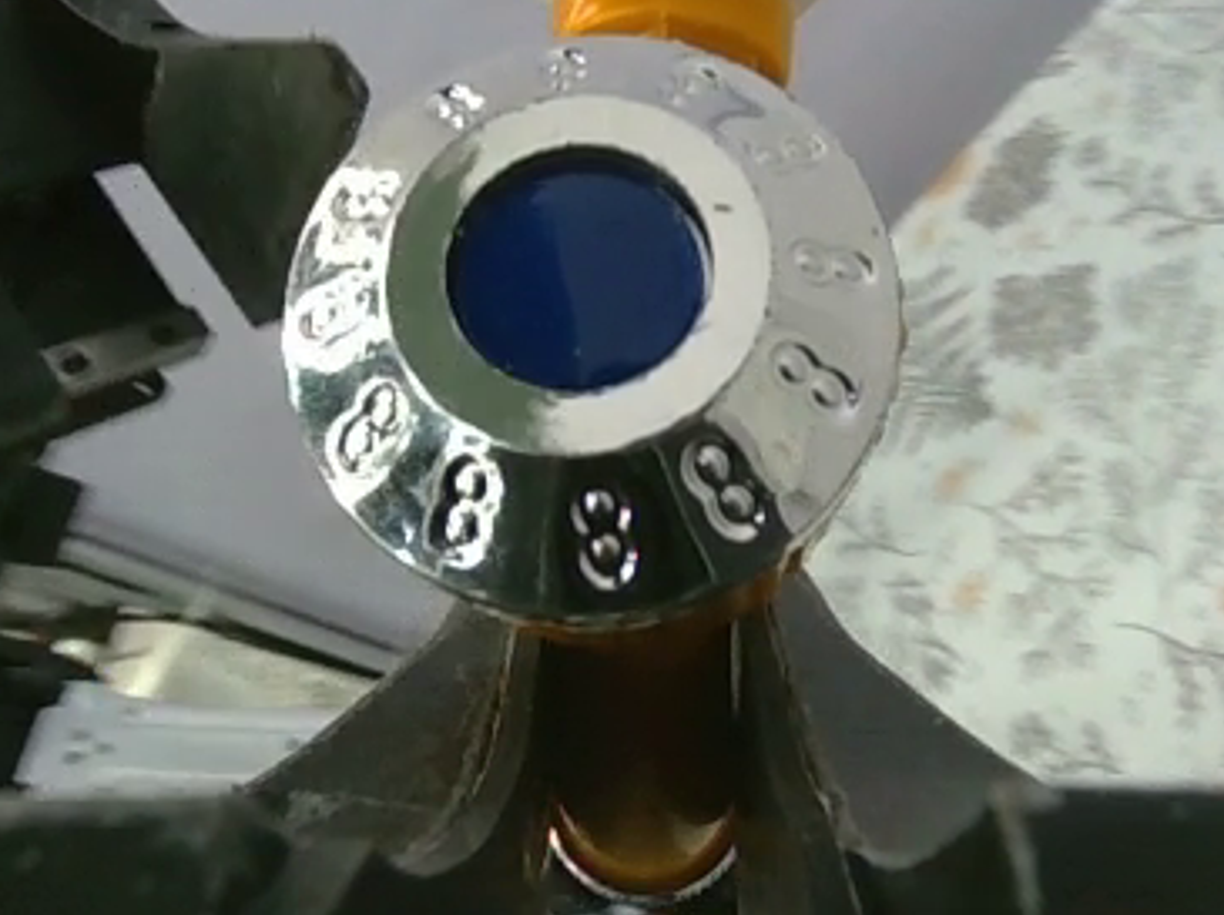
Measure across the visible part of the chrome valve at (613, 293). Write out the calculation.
Real size ≈ 4.2 cm
Edges: (439, 583), (746, 72)
Size in pixels = √((746 - 439)² + (583 - 72)²) = 596 px
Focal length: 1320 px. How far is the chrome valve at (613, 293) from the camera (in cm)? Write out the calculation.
Depth = focal length · real size / size in pixels = 1320 · 4.2 / 596 = 9.3 cm
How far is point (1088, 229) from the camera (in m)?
0.579
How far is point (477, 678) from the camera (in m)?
0.099
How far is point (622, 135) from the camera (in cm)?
8.9
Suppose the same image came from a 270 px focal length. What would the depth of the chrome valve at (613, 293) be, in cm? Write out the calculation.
Depth = focal length · real size / size in pixels = 270 · 4.2 / 596 = 1.9 cm
